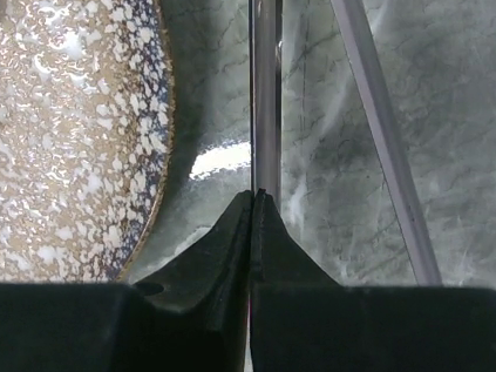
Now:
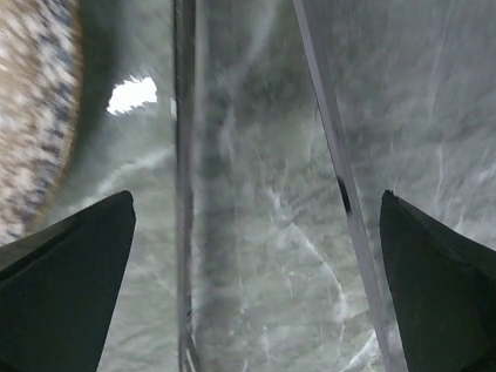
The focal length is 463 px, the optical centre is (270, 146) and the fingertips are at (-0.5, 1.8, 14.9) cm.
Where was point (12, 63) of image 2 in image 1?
[114, 133]
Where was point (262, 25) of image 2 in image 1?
[333, 102]
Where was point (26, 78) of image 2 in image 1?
[124, 146]
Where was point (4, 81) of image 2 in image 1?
[105, 148]
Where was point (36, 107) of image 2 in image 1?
[131, 172]
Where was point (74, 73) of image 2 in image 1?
[165, 141]
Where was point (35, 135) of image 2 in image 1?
[127, 197]
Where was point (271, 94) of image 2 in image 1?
[340, 166]
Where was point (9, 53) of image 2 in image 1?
[113, 124]
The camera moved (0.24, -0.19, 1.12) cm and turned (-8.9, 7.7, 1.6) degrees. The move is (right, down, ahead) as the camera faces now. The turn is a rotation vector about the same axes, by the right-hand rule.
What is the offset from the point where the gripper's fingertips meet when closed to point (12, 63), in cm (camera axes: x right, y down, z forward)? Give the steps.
Same point in image 1: (114, 133)
Lens distortion: small, but the point shifts too little to triangulate reliably
Depth ≈ 14.2 cm
Right of the camera = (x − centre x) × depth / focal length = (12 − 270) × 14.2 / 463 = -7.9 cm
Down from the camera = (y − centre y) × depth / focal length = (63 − 146) × 14.2 / 463 = -2.5 cm
From the fingertips = (right, down, depth) − fingertips = (-7.9, -2.5, 14.2) − (-0.5, 1.8, 14.9) = (-7.4, -4.3, -0.7) cm
Is that point where the fingertips would close? no
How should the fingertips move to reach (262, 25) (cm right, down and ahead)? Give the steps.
Same point in image 1: (333, 102)
Lens distortion: small
Without the rotation = (333, 102) rotated by (8.9, -7.7, -1.6) degrees = (269, 27)
Shift in x = 269 − 262 = 7 px, too small to triangulate
Depth ≈ 14.5 cm
Right of the camera = (x − centre x) × depth / focal length = (262 − 270) × 14.5 / 463 = -0.3 cm
Down from the camera = (y − centre y) × depth / focal length = (25 − 146) × 14.5 / 463 = -3.8 cm
From the fingertips = (right, down, depth) − fingertips = (-0.3, -3.8, 14.5) − (-0.5, 1.8, 14.9) = (0.2, -5.6, -0.4) cm
Is that point where the fingertips would close? no
